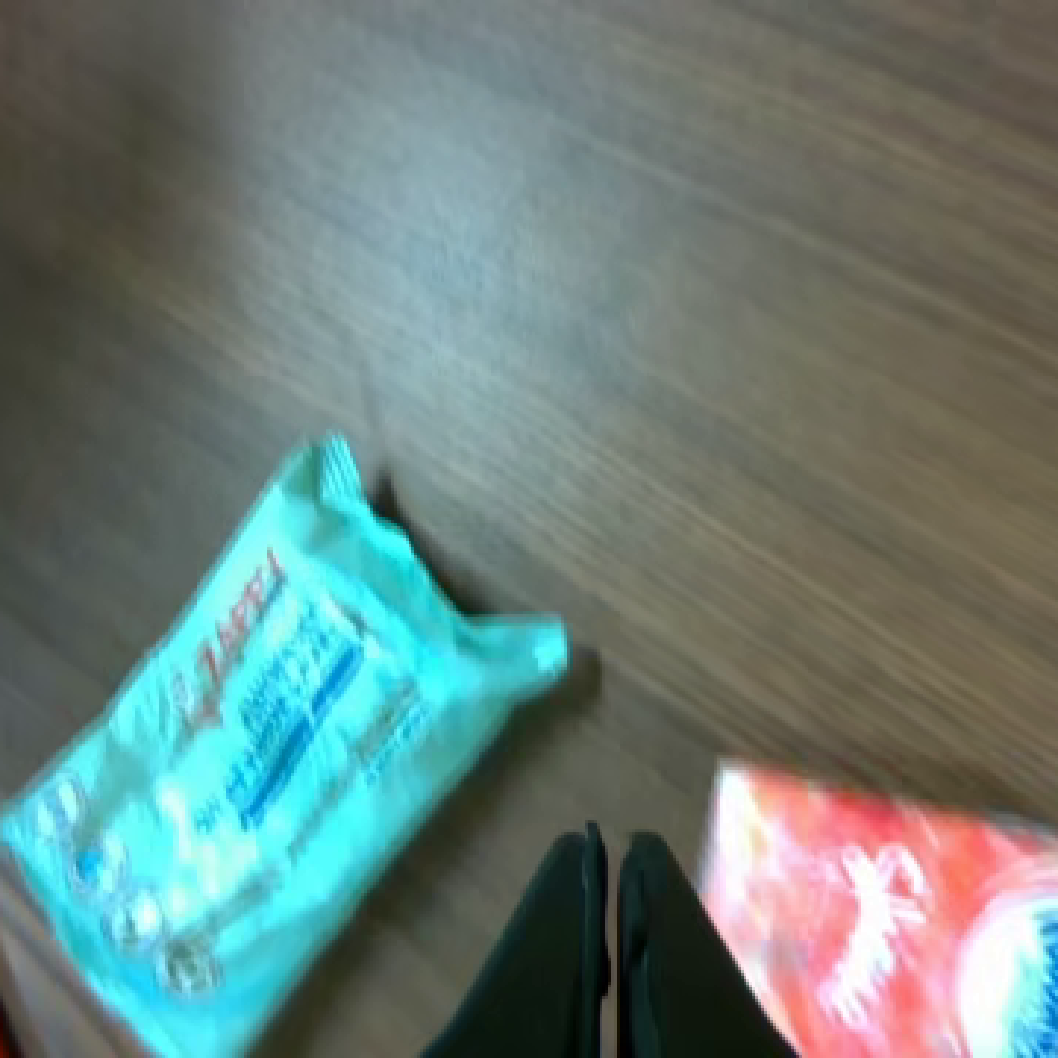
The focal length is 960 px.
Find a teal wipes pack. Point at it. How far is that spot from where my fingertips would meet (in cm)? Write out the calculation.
Where the fingertips would meet: at (609, 876), depth ~ 9.5 cm
Teal wipes pack: at (204, 833), depth ~ 20.0 cm
Forward = object depth - fingertip depth = 20.0 - 9.5 = 10.5 cm
Right of the fingertips ~ -8.6 cm
Down from the fingertips ~ 3.0 cm
Straight-line distance = sqrt(forward**2 + right**2 + down**2) = sqrt(10.5**2 + (-8.6)**2 + 3.0**2) = 13.9 cm
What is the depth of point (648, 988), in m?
0.062
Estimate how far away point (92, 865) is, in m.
0.198
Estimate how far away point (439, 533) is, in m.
0.230
